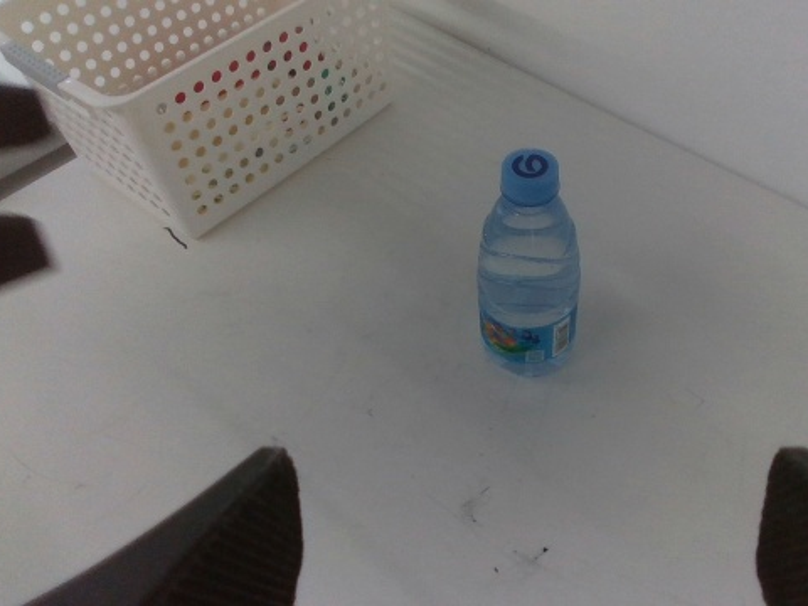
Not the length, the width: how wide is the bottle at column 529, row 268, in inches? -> Approx. 2.4 inches.
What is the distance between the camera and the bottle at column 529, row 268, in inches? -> Approx. 17.3 inches.
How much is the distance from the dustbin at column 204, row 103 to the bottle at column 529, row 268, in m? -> Approx. 0.273 meters.
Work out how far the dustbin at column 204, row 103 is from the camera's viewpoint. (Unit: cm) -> Approx. 53.9 centimeters.
